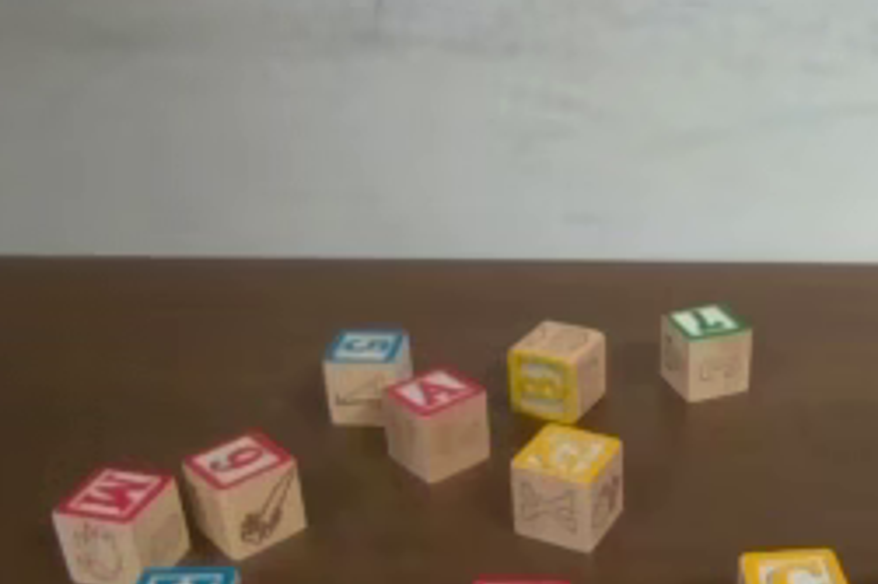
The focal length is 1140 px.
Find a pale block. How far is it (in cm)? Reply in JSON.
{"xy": [120, 519], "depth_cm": 37.1}
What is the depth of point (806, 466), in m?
0.45
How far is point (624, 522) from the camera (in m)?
0.41
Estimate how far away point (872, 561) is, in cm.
39.3
